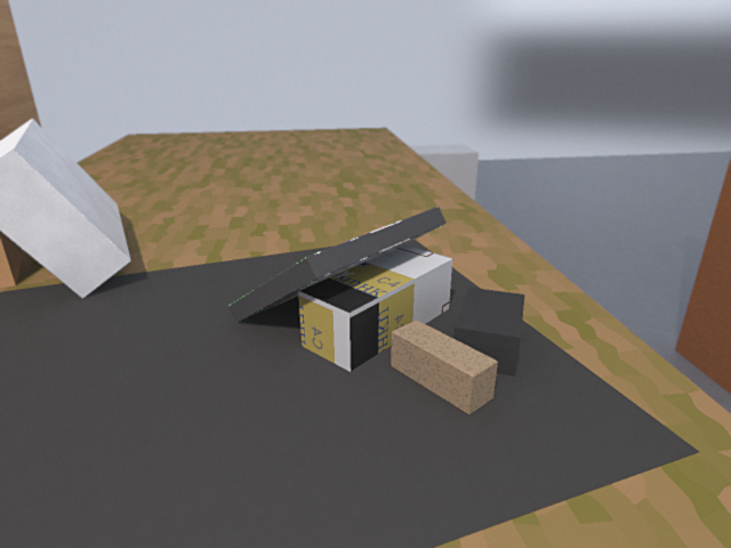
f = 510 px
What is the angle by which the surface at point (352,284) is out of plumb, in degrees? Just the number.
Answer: 90
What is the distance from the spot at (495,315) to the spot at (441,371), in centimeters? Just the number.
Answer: 5.3
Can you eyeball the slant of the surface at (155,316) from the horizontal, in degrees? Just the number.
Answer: 0
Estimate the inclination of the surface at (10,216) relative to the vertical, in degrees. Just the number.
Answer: 0
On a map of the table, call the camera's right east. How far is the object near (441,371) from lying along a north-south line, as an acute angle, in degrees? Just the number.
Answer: 41
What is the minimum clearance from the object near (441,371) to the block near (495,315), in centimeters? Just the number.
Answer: 0.7
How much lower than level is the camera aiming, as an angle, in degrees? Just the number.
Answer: 24
